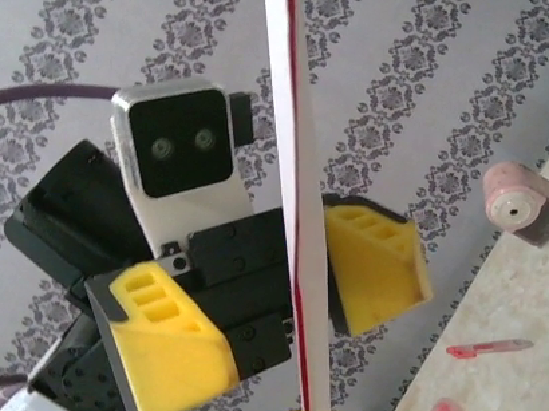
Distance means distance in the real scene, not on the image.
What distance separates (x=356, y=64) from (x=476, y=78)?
0.167 m

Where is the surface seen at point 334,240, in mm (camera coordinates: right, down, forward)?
(25, 15, 219)

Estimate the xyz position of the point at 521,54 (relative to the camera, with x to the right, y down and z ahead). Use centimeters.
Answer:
(33.9, -20.8, 71.4)

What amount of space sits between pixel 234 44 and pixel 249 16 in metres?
0.040

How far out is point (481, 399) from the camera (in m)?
0.542

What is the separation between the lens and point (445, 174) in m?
0.735

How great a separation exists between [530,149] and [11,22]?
70.4 cm

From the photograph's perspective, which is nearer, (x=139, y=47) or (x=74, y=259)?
(x=74, y=259)

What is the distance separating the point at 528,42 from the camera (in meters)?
0.712

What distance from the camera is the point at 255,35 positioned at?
696 mm

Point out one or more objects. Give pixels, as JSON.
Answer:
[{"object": "red-bordered sheet", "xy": [291, 115]}]

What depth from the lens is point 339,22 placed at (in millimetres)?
698

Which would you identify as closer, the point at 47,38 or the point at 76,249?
the point at 76,249

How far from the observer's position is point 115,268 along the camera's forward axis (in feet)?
0.931

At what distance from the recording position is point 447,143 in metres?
0.729

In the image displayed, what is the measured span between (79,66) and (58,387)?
1.564 ft

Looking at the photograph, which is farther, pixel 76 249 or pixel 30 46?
pixel 30 46

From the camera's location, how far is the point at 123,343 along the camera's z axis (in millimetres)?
157
